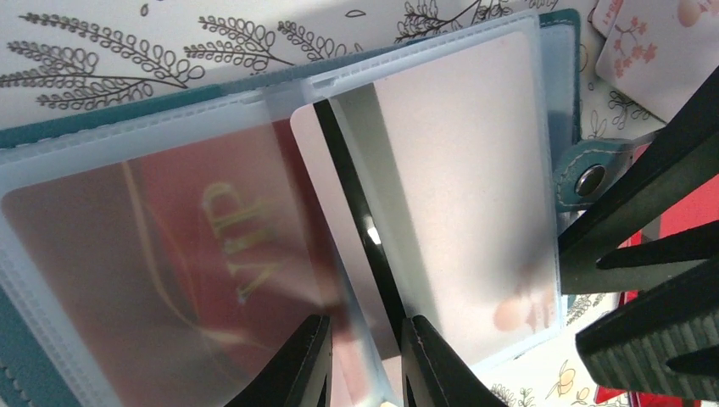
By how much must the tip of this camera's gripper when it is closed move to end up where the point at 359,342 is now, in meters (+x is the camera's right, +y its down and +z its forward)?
(-0.002, 0.003, 0.003)

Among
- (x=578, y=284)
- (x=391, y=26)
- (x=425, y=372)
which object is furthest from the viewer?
(x=578, y=284)

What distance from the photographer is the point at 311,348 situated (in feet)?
0.25

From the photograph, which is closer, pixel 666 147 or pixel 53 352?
pixel 53 352

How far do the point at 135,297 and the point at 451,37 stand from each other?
8.7 cm

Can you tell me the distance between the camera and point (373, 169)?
0.260 ft

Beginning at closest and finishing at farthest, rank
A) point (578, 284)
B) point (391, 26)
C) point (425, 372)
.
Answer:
point (425, 372) < point (391, 26) < point (578, 284)

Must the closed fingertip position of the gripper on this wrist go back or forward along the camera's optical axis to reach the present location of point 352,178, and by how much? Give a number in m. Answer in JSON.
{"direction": "back", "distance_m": 0.017}

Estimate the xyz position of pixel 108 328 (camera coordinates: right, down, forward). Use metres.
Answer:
(-0.050, 0.025, 0.072)

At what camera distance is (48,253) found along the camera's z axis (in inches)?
2.57

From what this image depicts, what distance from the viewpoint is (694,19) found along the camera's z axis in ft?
0.42

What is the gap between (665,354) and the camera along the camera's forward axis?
0.07 m

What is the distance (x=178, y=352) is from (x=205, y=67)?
6.1 cm

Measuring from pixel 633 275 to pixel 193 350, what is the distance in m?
0.12

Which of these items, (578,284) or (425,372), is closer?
(425,372)

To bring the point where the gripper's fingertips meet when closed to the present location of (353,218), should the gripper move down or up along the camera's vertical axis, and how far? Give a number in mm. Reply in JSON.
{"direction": "up", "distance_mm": 31}

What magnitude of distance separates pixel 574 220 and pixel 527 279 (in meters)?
0.03

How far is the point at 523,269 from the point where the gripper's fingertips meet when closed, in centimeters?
4.8

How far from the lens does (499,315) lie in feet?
0.35

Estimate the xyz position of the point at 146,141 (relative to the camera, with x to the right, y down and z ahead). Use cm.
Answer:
(-4.0, -1.1, 6.7)

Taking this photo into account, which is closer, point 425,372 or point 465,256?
point 425,372

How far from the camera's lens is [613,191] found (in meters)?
0.10

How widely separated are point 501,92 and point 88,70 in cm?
8.6

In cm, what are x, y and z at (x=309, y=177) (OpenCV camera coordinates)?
(-1.1, -0.5, 8.0)

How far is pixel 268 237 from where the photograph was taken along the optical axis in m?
0.08

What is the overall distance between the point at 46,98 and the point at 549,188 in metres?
0.12

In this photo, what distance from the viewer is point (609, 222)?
3.89 inches
